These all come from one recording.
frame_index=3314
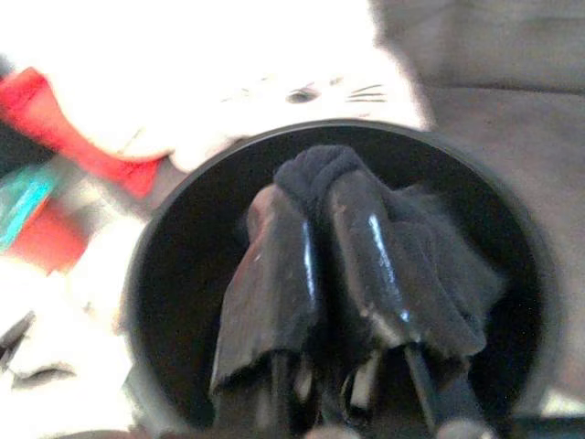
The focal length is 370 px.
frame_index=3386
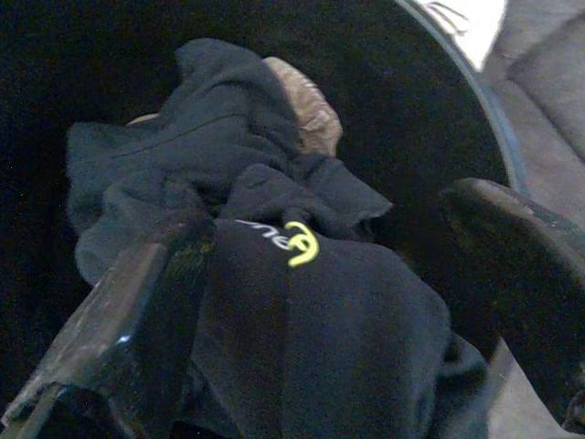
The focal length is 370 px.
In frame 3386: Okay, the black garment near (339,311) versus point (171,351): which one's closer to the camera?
The nearer one is point (171,351).
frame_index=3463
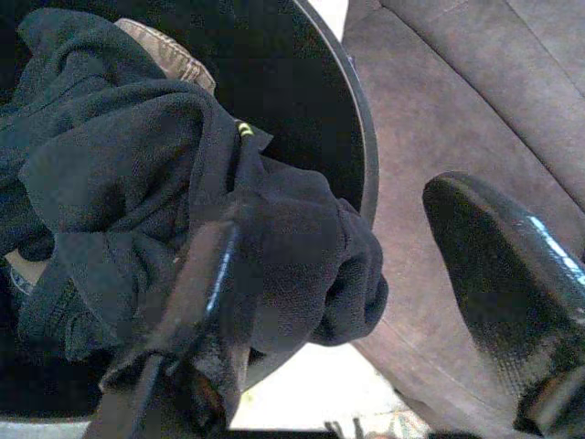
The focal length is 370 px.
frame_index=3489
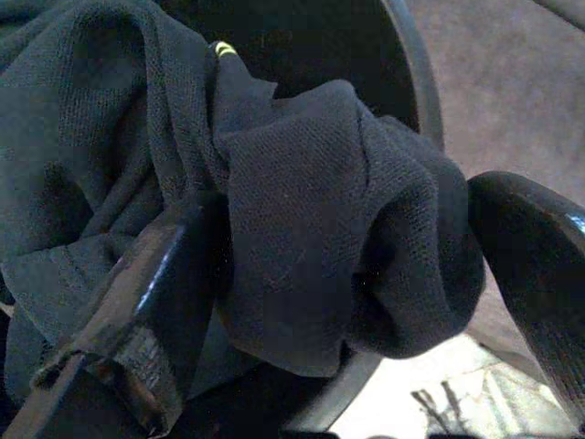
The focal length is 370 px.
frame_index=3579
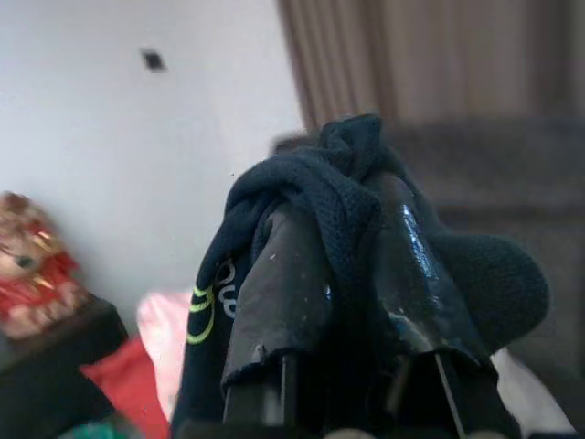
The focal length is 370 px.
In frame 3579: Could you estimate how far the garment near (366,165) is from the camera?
About 102 millimetres.
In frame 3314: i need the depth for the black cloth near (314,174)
Depth: 85 millimetres.
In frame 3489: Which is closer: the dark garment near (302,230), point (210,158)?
The dark garment near (302,230), by the look of it.
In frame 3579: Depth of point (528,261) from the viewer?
Somewhere near 81 millimetres.
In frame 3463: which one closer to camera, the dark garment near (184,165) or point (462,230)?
It's point (462,230).
